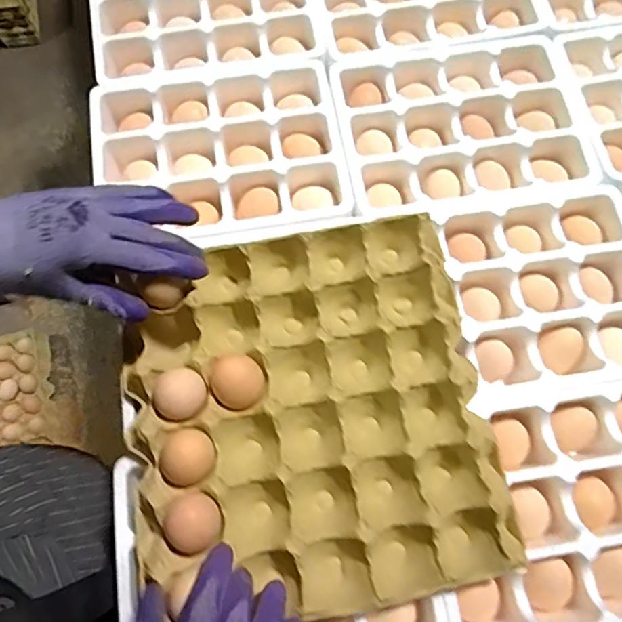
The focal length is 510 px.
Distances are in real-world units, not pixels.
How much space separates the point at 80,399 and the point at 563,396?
1.227 metres

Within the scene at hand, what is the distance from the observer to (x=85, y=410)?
4.363ft

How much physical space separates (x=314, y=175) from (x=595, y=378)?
33.1 cm

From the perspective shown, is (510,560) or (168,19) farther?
(168,19)

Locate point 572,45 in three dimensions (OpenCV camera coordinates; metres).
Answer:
(0.289, -0.293, 0.567)

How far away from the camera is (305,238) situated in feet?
1.448

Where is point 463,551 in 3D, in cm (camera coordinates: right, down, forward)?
(11.5, 18.3, 38.9)

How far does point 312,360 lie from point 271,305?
5.9 cm

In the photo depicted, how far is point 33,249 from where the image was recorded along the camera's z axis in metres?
0.333

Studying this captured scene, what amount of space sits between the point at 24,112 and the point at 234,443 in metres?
1.561

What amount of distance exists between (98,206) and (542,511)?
0.439 m

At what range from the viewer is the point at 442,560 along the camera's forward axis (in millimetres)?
378

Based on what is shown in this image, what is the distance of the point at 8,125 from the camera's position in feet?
5.083

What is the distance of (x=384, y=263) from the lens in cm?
48.0

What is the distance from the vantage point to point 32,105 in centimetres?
155.3

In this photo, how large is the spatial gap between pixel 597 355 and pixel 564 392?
0.193 feet

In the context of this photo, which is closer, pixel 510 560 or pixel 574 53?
pixel 510 560

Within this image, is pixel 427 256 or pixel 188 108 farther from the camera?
pixel 188 108

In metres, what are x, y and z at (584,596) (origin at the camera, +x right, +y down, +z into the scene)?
(0.219, 0.228, 0.410)

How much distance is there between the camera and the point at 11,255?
1.080ft

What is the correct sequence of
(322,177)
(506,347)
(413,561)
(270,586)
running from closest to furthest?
(270,586)
(413,561)
(506,347)
(322,177)

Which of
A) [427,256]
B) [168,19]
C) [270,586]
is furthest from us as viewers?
[168,19]

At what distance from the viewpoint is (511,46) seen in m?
0.556
